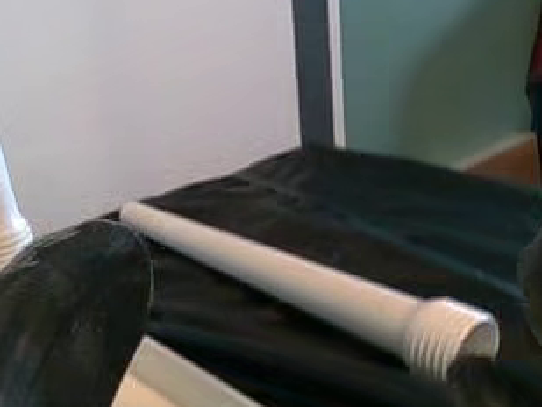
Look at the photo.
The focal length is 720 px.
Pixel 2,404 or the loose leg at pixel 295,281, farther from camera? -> The loose leg at pixel 295,281.
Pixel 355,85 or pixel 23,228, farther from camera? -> Pixel 355,85.
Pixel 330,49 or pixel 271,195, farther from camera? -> Pixel 330,49.
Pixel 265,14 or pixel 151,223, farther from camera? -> Pixel 265,14.
